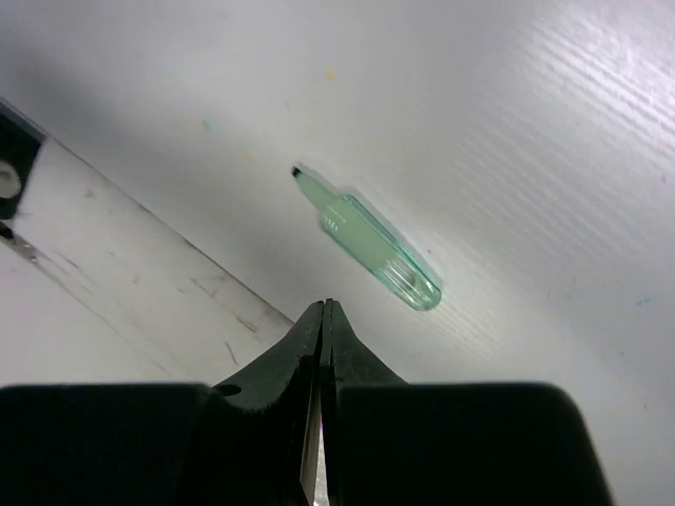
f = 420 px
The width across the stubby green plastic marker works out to 29 millimetres.
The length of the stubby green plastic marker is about 118 millimetres.
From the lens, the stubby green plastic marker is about 249 millimetres away.
